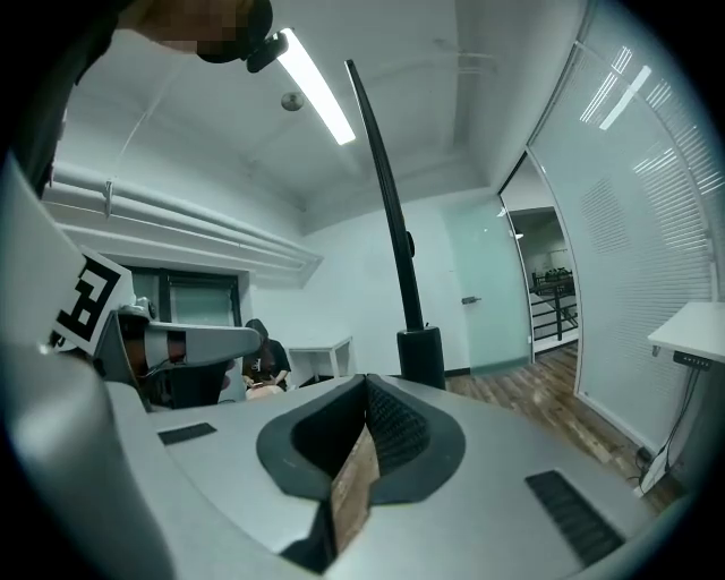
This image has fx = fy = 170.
Along the viewing direction, how far away is the spot at pixel [452, 322], in feet? Just the number. 6.9
Does the camera see the spot at pixel [470, 249] at a greater distance than the spot at pixel [375, 231]? no
So how far away from us is the spot at pixel [313, 369] in this picture, in feet? Just the number. 9.2
Estimate depth: the spot at pixel [343, 292]. Answer in feet. Just the number. 8.7
Give me the depth of the spot at pixel [327, 373]. Answer in feet. Just the number. 9.0
For this image, determine the depth of the spot at pixel [316, 298]. Answer in feet. Just the number. 9.2
How distant is the spot at pixel [313, 369] from the spot at pixel [470, 249], in feet? Just the number. 10.2
